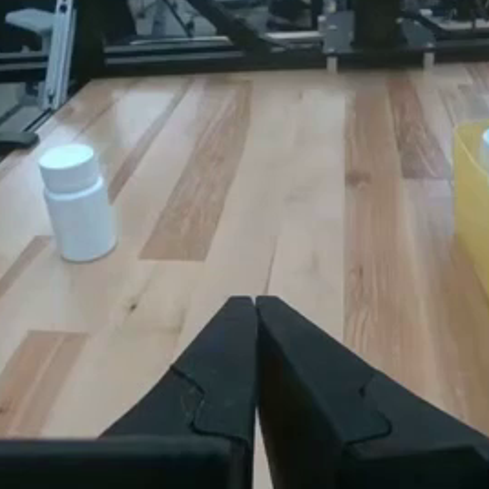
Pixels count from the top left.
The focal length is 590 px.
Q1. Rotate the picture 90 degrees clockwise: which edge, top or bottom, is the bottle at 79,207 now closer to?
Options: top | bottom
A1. top

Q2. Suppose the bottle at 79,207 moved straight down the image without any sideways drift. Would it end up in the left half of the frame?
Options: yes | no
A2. yes

